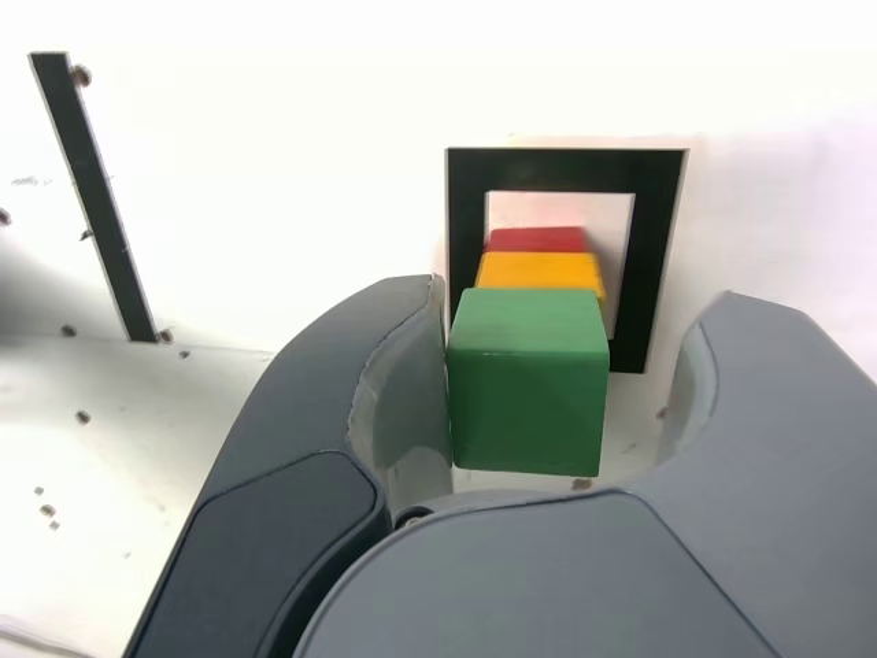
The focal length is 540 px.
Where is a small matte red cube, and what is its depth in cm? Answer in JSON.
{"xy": [540, 239], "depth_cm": 23.0}
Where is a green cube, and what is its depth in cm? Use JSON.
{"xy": [528, 350], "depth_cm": 12.3}
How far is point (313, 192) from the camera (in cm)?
24.8
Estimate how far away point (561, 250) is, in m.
0.221
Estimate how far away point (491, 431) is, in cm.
13.1
